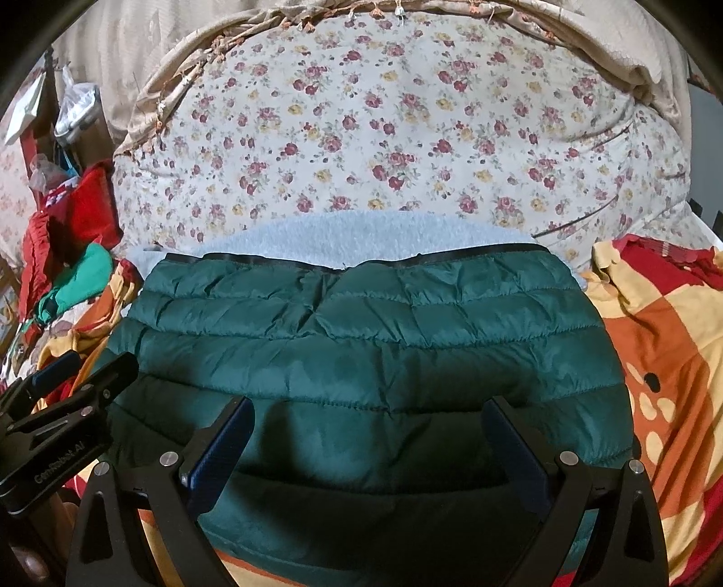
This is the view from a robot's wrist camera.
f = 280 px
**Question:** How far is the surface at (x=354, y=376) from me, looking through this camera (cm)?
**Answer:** About 14.2 cm.

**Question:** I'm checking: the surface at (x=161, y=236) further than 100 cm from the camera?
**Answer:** No.

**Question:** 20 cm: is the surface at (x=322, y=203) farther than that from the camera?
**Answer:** Yes.

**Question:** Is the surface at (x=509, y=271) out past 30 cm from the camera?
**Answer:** No.

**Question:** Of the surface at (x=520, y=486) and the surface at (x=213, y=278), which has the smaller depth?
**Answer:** The surface at (x=520, y=486).

